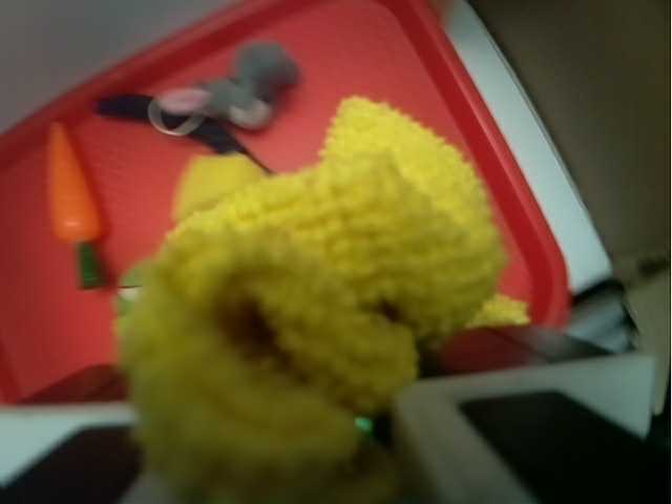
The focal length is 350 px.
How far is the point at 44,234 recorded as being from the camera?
10.33 inches

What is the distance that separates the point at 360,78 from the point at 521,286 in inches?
7.67

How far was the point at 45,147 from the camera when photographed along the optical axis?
0.265 m

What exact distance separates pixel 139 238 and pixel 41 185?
99mm

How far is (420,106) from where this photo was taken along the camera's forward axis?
25.8cm

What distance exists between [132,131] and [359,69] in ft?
0.600

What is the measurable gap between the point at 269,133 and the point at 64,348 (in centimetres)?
23.0

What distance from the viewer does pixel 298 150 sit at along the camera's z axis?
259 millimetres

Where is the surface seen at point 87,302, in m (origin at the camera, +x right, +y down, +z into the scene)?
(-0.178, 0.035, 0.258)

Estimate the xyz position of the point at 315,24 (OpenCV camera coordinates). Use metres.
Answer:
(-0.003, -0.183, 0.265)

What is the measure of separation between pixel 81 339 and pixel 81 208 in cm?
10.1

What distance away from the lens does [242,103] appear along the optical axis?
0.764 ft

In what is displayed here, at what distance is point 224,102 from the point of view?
0.770ft

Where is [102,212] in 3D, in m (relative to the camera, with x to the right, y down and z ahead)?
(-0.167, -0.034, 0.259)

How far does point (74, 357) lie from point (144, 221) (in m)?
0.120

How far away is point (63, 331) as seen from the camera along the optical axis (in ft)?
0.845

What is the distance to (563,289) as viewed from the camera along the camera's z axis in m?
0.226

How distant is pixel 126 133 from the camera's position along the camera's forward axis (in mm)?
263
